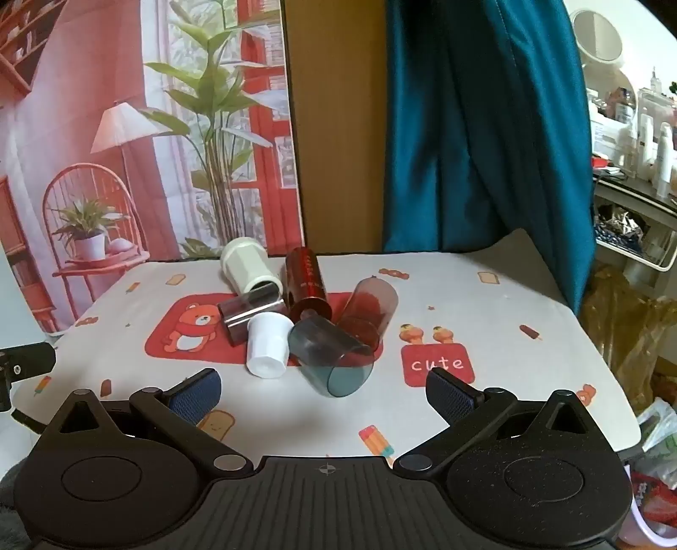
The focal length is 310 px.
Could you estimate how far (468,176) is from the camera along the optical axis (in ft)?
1.692

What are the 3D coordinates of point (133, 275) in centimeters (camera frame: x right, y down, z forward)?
(-48.1, -4.9, 69.6)

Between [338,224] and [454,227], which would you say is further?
[338,224]

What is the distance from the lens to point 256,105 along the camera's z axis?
0.706 metres

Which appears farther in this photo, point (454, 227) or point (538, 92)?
point (454, 227)

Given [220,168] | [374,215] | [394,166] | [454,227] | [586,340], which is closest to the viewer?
[586,340]

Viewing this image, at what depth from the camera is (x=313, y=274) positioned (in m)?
0.513

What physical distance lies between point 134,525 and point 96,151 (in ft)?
3.376

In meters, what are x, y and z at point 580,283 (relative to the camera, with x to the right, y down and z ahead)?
(0.441, -0.020, 0.413)

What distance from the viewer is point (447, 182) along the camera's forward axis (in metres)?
0.543

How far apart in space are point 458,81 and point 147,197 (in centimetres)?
84.9

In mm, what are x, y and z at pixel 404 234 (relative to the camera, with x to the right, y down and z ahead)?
(172, -131, 659)

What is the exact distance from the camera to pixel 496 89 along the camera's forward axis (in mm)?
351

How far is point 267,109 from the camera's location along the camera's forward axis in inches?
28.15

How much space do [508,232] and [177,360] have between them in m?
0.691

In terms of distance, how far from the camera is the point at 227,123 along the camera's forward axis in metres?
0.720

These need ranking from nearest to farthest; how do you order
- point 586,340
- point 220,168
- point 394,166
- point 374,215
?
1. point 586,340
2. point 394,166
3. point 374,215
4. point 220,168

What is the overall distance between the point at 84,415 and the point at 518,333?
20.09 inches

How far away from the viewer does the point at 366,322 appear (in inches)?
16.41

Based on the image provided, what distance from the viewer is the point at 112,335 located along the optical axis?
1.601 ft

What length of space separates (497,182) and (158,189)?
0.861 metres

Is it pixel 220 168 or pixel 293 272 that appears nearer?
pixel 293 272

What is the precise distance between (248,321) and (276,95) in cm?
61.4
